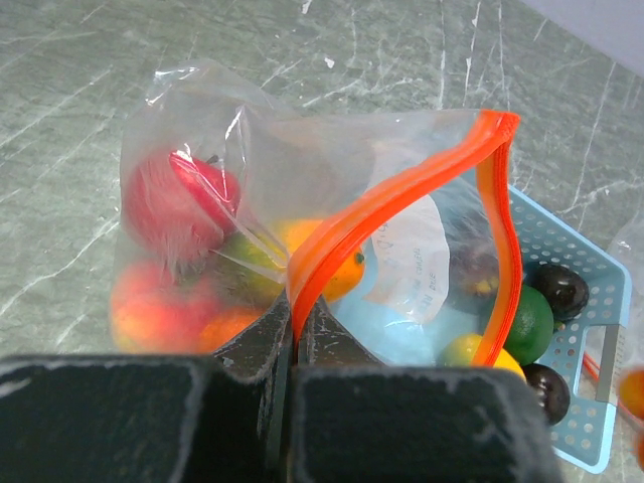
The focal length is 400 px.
Which object has the greater depth, the spot at pixel (195, 92) or the spot at pixel (353, 39)? Tell me briefly. The spot at pixel (353, 39) is deeper.
From the camera, how far is the spot at pixel (624, 323)? Tell me briefly. Looks like 390 millimeters.
Tell me which of the spot at pixel (381, 45) and the spot at pixel (15, 211) sits nearer to the lens. Tell me briefly. The spot at pixel (15, 211) is closer.
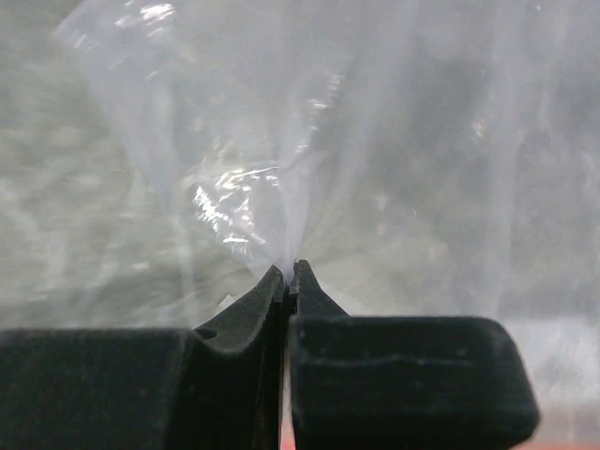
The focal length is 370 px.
Which object has the greater depth, the spot at pixel (469, 235) or the spot at pixel (51, 92)? Tell me briefly. The spot at pixel (51, 92) is deeper.
From the camera, how far is the spot at pixel (483, 412)? Tell me briefly. Looks like 30 millimeters.
Tell me which of the spot at pixel (53, 224) and the spot at pixel (265, 328) sits nearer to the lens. Tell me briefly. The spot at pixel (265, 328) is closer.
